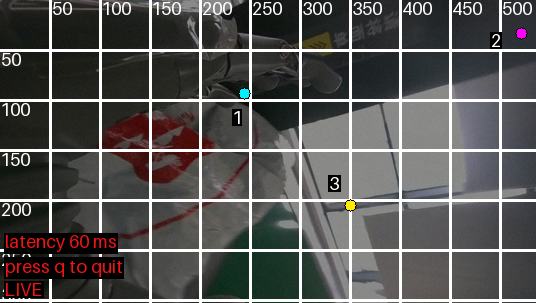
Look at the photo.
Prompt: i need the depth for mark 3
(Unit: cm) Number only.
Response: 242

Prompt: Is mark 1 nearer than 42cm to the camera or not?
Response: Yes.

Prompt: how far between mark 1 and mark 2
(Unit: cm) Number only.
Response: 27

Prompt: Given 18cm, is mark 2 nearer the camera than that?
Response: No.

